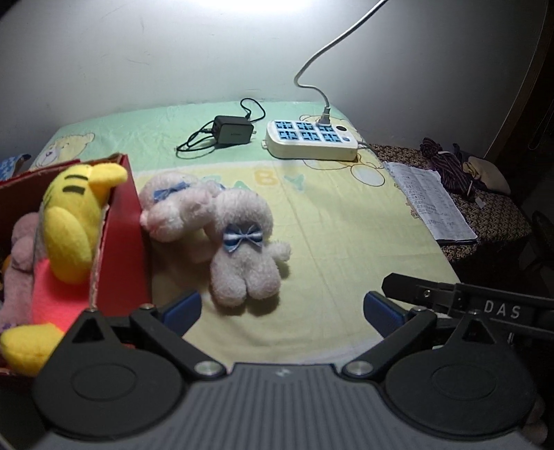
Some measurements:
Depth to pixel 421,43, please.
0.534 metres
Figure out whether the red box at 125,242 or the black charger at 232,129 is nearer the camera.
the red box
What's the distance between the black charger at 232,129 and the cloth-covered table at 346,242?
0.272 metres
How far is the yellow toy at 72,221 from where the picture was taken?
0.111 metres
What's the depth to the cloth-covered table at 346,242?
0.339 metres
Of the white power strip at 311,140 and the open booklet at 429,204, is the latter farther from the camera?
yep
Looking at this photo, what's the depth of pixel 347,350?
0.241 metres
